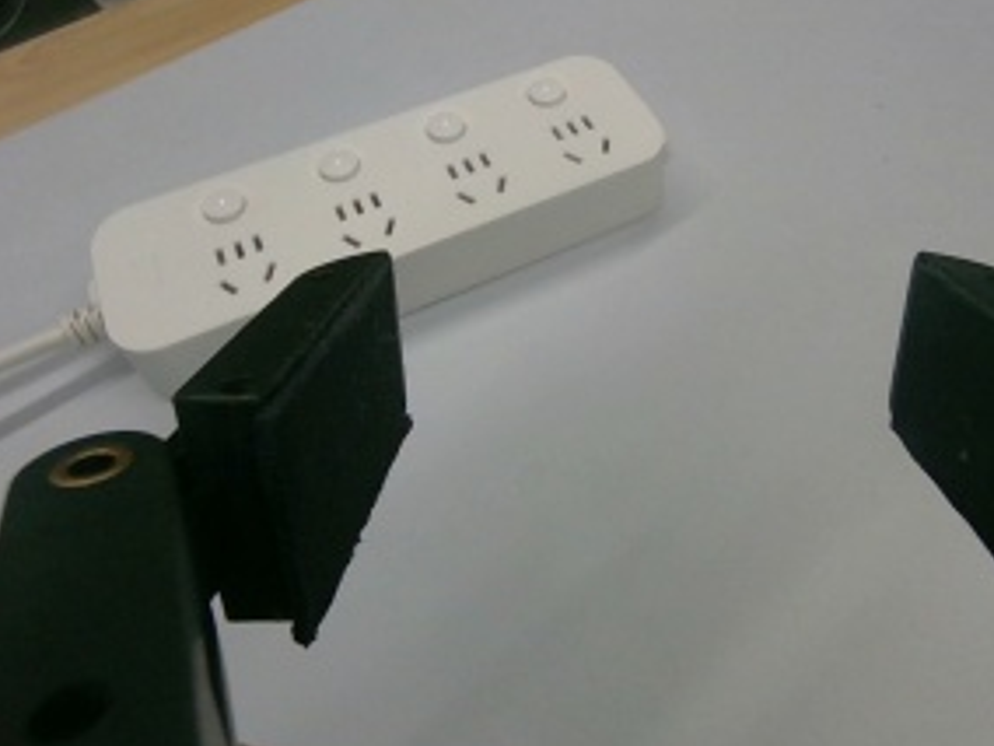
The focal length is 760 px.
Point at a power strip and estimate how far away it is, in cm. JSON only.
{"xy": [491, 176], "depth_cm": 27.5}
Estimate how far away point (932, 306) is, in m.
0.100
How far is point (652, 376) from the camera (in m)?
0.266
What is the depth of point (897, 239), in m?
0.299
